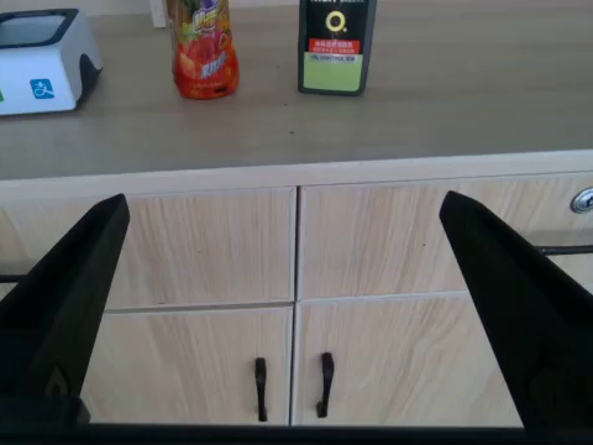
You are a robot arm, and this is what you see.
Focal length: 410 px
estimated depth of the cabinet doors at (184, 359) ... 38.9 centimeters
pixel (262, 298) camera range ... 33.1 centimeters
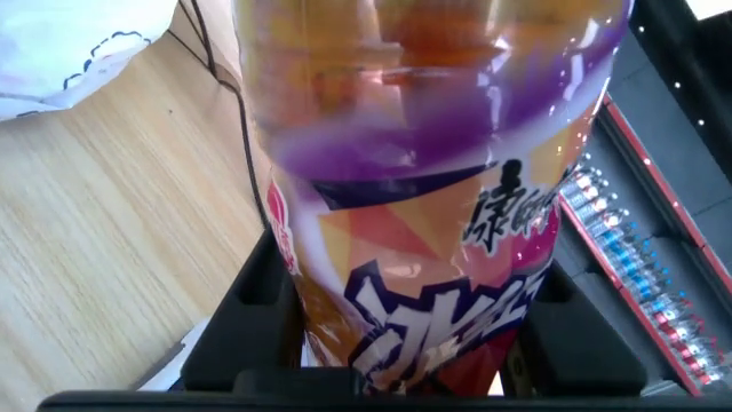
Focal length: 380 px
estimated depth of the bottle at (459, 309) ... 6.9 centimeters
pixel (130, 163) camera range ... 23.6 centimeters
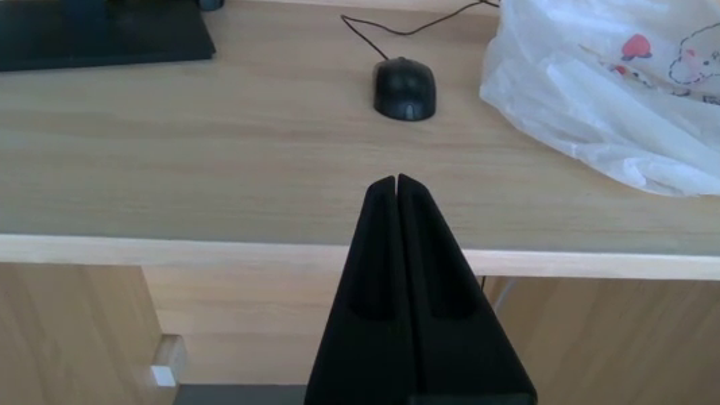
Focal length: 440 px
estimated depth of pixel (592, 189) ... 28.0 centimeters
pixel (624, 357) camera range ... 52.7 centimeters
